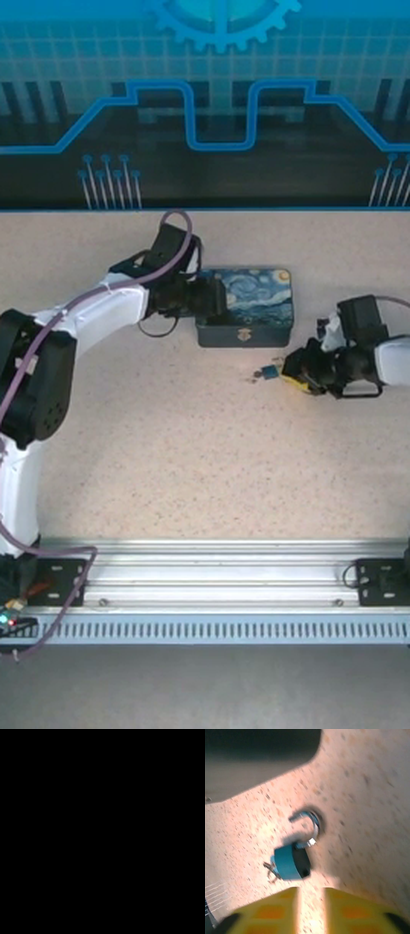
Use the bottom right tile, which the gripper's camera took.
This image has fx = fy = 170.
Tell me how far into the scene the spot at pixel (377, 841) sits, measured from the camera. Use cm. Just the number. 7.1
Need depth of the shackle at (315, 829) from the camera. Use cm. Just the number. 9.2
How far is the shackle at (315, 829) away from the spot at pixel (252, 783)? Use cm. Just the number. 5.7
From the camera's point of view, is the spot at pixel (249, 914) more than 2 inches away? Yes
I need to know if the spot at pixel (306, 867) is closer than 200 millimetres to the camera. Yes
